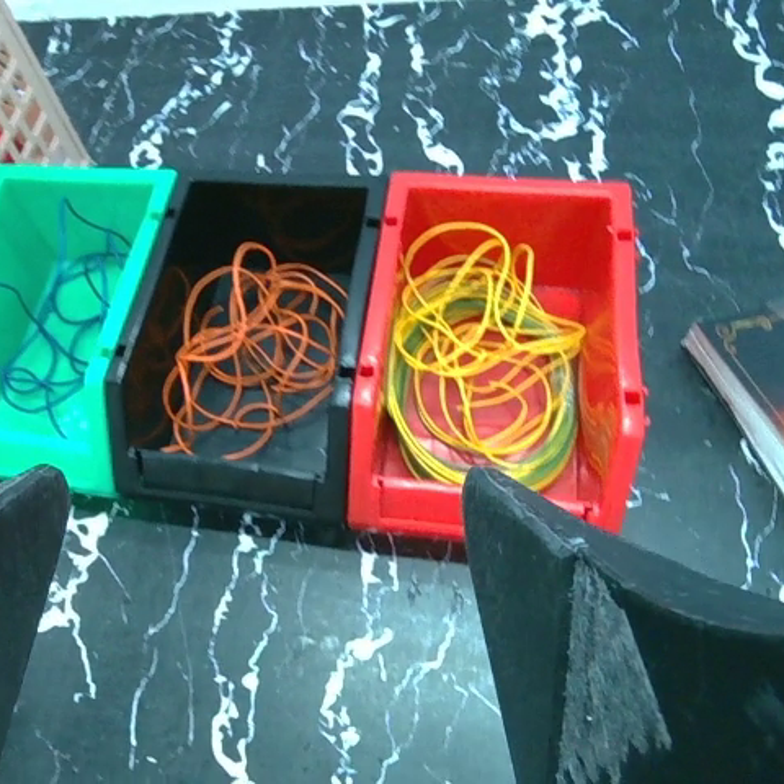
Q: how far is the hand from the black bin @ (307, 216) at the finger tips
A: About 0.281 meters.
